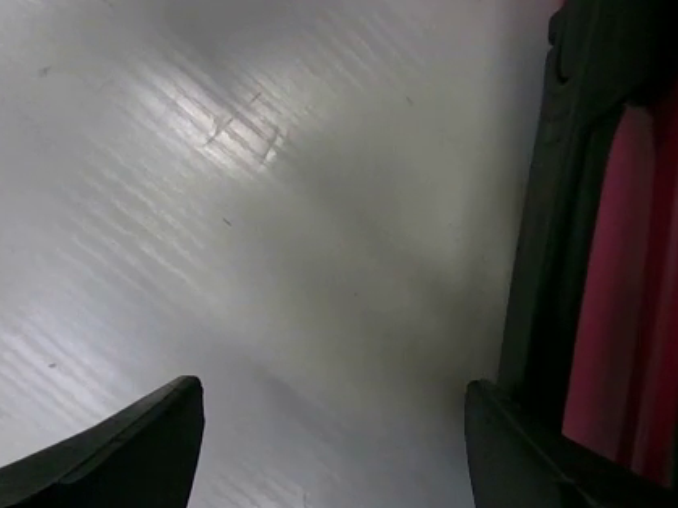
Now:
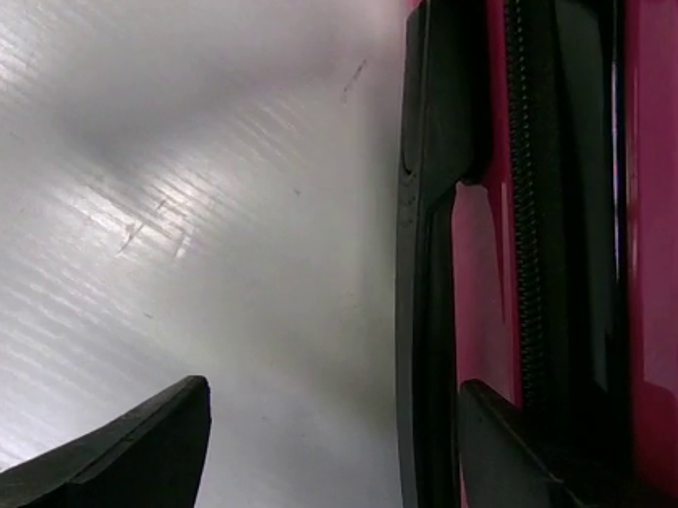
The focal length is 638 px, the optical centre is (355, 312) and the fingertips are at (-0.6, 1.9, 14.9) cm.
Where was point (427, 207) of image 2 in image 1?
[584, 125]
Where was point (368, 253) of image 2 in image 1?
[484, 179]
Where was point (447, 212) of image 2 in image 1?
[608, 135]
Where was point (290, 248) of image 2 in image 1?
[393, 163]
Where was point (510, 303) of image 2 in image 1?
out of view
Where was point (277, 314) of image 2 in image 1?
[368, 237]
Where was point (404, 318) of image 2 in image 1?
[531, 255]
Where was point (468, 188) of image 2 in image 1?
[634, 110]
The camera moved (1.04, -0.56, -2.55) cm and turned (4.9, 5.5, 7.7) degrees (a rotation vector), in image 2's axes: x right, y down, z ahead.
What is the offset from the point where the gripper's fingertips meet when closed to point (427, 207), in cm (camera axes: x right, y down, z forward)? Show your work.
In image 1: (584, 125)
Lens distortion: small
Without the rotation = (584, 125) rotated by (-4.9, -5.5, -7.7) degrees = (491, 164)
Parallax in x = 491 - 427 = 64 px
Pixels from centre = 491 - 355 = 136 px
Depth = (focal length × move right - pixels from centre × move ahead) / parallax = (638 × 1.04 - 136 × (-2.55)) / 64 = (663.52 - (-346.8)) / 64 = 1010.32 / 64 = 15.8 cm
Right of the camera = (x - centre x) × depth / focal length = (427 - 355) × 15.8 / 638 = 1.8 cm
Down from the camera = (y - centre y) × depth / focal length = (207 - 312) × 15.8 / 638 = -2.6 cm
Offset = (right, down, depth) - fingertips = (1.8, -2.6, 15.8) - (-0.6, 1.9, 14.9) = (2.4, -4.5, 0.9) cm
Would closing now pinch that exact spot? no
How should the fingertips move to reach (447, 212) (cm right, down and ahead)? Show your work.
In image 1: (608, 135)
Lens distortion: small
Without the rotation = (608, 135) rotated by (-4.9, -5.5, -7.7) degrees = (514, 170)
Parallax in x = 514 - 447 = 67 px
Pixels from centre = 514 - 355 = 159 px
Depth = (focal length × move right - pixels from centre × move ahead) / parallax = (638 × 1.04 - 159 × (-2.55)) / 67 = (663.52 - (-405.45)) / 67 = 1068.97 / 67 = 16.0 cm
Right of the camera = (x - centre x) × depth / focal length = (447 - 355) × 16.0 / 638 = 2.3 cm
Down from the camera = (y - centre y) × depth / focal length = (212 - 312) × 16.0 / 638 = -2.5 cm
Offset = (right, down, depth) - fingertips = (2.3, -2.5, 16.0) - (-0.6, 1.9, 14.9) = (2.9, -4.4, 1.1) cm
Would closing now pinch that exact spot? no
